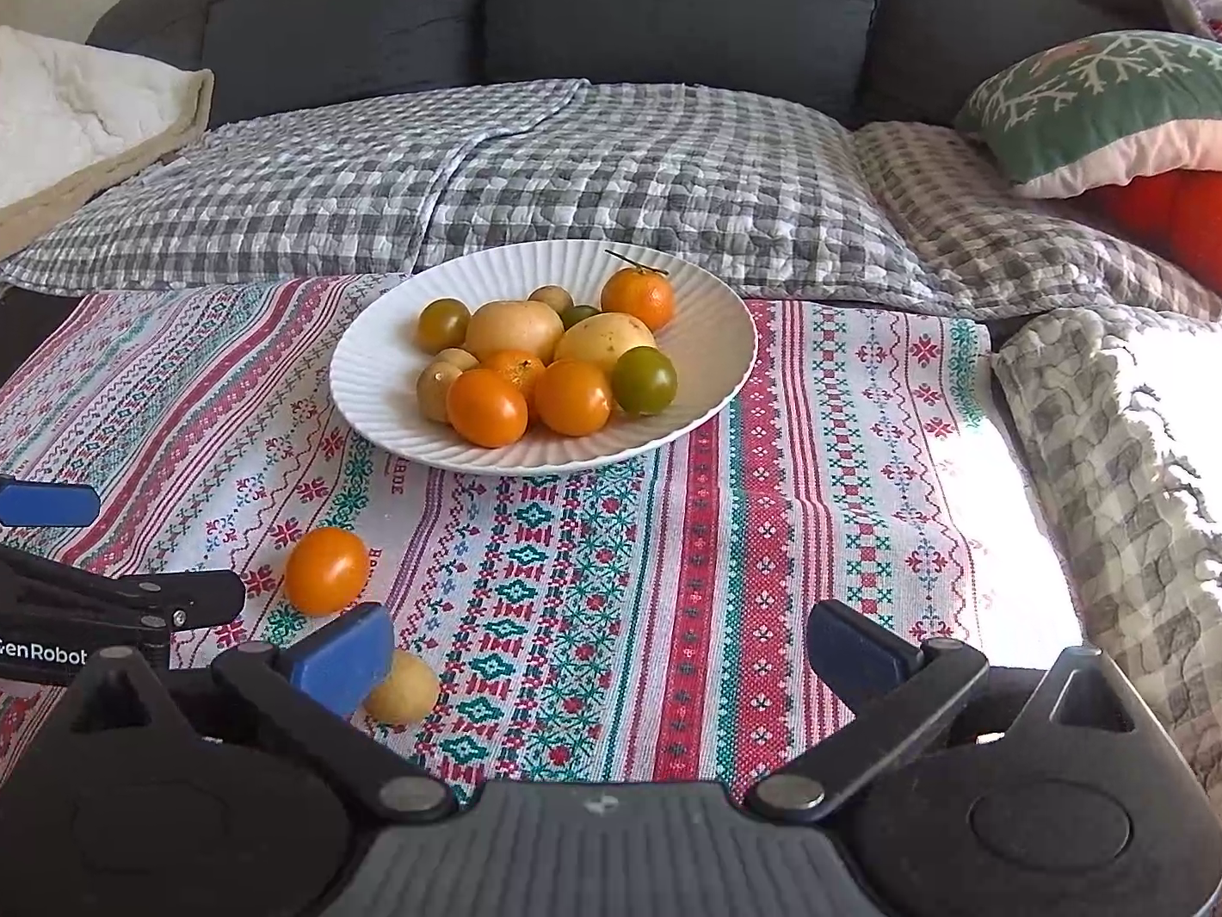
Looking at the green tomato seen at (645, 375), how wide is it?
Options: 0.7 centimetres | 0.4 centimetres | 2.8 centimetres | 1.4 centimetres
2.8 centimetres

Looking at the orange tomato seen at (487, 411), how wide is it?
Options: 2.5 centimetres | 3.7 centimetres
3.7 centimetres

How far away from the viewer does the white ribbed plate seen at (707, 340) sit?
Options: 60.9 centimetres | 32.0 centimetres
32.0 centimetres

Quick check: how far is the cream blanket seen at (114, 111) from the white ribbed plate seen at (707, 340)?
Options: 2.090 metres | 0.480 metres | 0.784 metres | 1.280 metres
1.280 metres

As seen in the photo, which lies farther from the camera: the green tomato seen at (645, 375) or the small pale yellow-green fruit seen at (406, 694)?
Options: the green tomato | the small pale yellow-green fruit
the green tomato

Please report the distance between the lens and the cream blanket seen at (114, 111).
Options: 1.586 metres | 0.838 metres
0.838 metres

